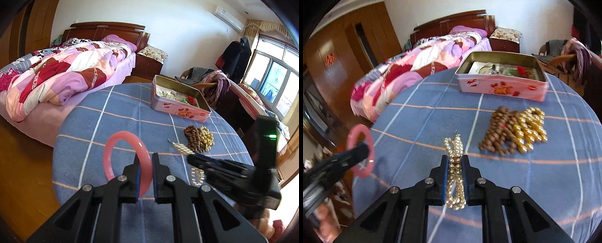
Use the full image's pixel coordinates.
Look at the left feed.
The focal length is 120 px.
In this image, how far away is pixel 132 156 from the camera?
200 mm

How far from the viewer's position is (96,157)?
171 mm

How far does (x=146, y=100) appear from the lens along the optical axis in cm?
34.5

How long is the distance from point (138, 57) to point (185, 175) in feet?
6.987

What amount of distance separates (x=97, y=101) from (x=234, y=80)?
2.411 metres

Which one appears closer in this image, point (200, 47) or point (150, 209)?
point (150, 209)

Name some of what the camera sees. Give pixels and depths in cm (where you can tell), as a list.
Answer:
- pink bangle (129, 159)
- quilted bed (61, 75): 41.0 cm

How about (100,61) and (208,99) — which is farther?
(208,99)

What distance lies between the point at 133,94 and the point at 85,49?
3.516 feet

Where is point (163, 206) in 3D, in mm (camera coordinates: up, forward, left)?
(-121, 142, -27)

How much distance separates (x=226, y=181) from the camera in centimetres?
8.8

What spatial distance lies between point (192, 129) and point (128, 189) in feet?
0.806

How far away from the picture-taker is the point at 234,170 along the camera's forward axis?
0.439ft

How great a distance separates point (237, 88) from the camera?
43.30 inches

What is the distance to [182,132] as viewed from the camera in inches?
11.40

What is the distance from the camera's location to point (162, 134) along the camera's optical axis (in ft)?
0.858

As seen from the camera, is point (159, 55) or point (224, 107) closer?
point (224, 107)

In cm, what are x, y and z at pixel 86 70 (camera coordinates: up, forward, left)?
(32.6, 53.0, 34.0)
